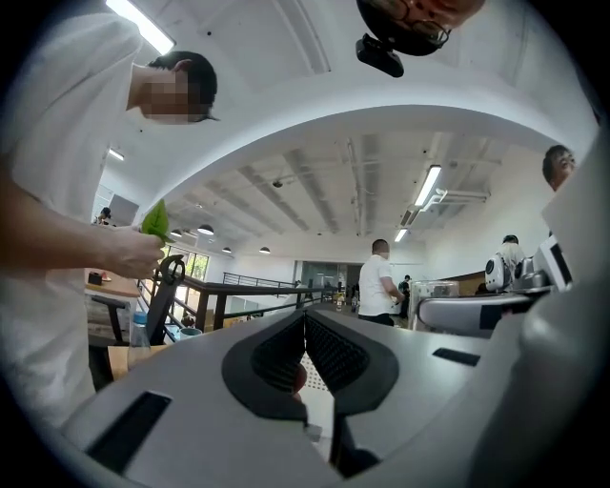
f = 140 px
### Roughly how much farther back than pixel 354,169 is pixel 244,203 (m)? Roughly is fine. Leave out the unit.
2.4

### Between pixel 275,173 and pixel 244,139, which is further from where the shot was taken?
pixel 275,173

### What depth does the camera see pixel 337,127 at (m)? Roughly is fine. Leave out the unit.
0.8

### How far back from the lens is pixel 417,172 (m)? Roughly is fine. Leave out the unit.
2.5

